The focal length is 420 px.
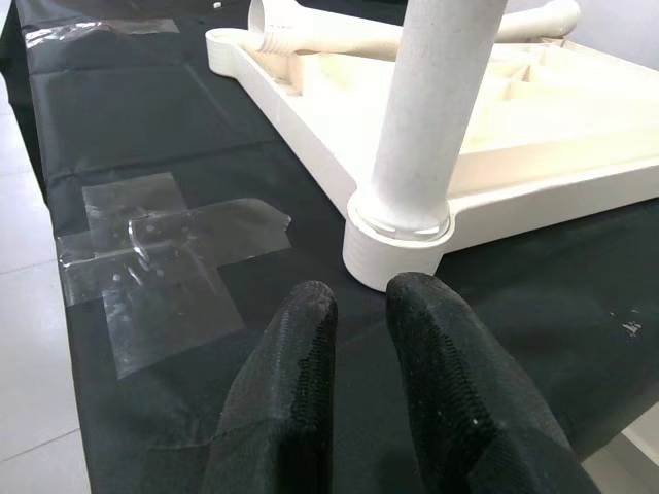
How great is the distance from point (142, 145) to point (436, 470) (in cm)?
29.2

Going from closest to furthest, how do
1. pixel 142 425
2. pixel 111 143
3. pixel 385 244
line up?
1. pixel 142 425
2. pixel 385 244
3. pixel 111 143

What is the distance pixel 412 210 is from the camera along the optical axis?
0.606ft

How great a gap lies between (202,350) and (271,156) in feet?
0.55

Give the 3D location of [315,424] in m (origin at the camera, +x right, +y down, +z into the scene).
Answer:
(-0.003, 0.026, 0.060)

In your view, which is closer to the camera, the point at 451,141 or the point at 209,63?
the point at 451,141

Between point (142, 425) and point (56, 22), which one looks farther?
point (56, 22)

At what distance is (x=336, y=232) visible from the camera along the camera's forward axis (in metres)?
0.24

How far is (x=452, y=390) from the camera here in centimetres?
6.4

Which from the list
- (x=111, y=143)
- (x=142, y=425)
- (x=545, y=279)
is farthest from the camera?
(x=111, y=143)

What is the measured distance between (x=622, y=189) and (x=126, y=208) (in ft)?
1.02

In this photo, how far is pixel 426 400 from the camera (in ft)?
0.23

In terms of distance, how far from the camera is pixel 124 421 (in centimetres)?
14.7

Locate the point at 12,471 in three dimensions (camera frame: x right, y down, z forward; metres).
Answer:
(-0.581, 0.412, 0.747)

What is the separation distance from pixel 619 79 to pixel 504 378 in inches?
18.59

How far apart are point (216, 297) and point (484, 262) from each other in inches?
5.69

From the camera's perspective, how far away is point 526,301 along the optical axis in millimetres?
218

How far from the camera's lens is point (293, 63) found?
0.38 metres

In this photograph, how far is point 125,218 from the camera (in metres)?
0.23

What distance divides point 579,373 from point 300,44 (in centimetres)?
32.5

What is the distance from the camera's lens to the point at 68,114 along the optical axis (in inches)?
12.31

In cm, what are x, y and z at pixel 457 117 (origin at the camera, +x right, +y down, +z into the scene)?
(4.6, -4.7, 16.0)
